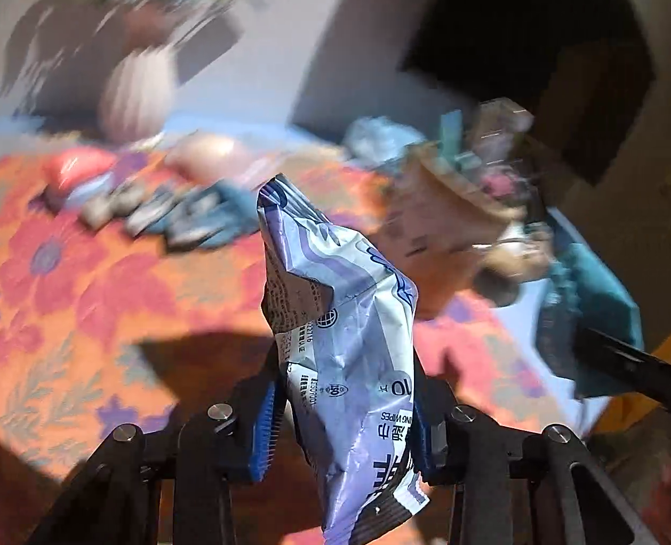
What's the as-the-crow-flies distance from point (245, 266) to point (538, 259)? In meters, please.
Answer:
0.340 m
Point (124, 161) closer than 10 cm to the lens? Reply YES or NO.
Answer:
NO
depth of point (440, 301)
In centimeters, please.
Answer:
26.4 cm
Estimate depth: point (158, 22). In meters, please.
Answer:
0.221 m
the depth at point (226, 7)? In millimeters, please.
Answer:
325 mm
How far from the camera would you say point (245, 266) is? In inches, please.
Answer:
9.7 in
